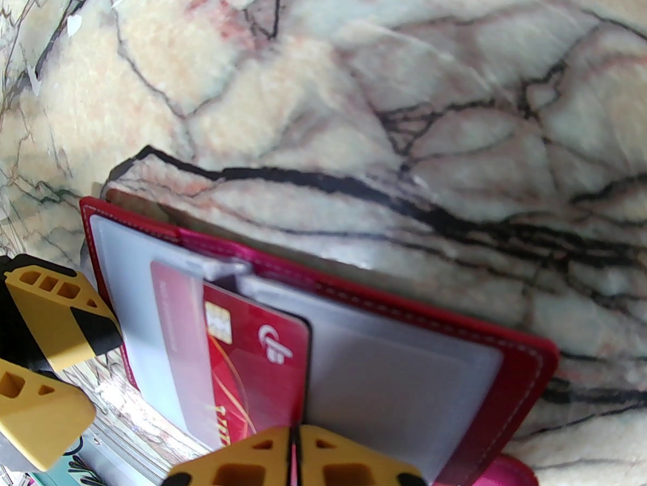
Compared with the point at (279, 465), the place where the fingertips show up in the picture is higher.
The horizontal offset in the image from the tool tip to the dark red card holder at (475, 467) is 4.6 centimetres to the right.
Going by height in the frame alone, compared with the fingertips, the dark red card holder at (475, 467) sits lower.
